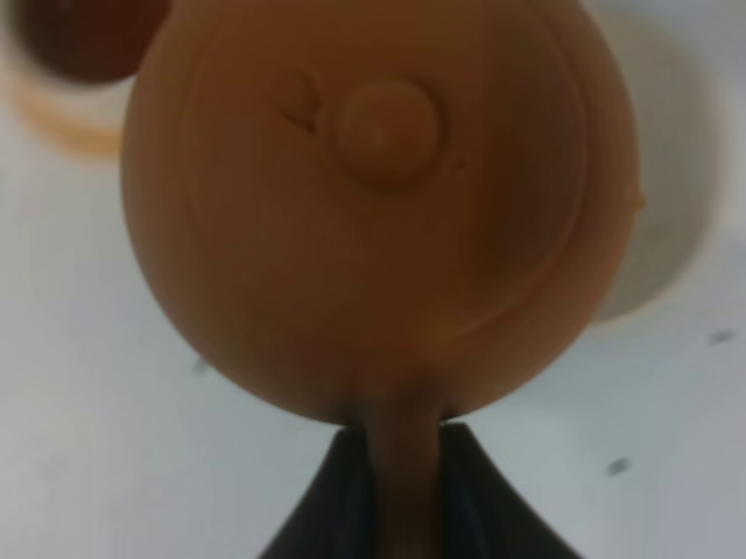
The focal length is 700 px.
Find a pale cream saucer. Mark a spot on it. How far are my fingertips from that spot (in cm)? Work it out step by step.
Where the fingertips would meet: pixel (398, 464), depth ≈ 12.0 cm
Pale cream saucer: pixel (670, 221), depth ≈ 25.7 cm
Ahead = object depth − fingertip depth = 25.7 − 12.0 = 13.7 cm
Right of the fingertips ≈ 10.4 cm
Down from the fingertips ≈ -5.3 cm
Straight-line distance = √(ahead² + right² + down²) = √(13.7² + 10.4² + (-5.3)²) = 18.0 cm
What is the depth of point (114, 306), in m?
0.241
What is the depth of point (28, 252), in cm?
23.8
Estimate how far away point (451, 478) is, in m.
0.097
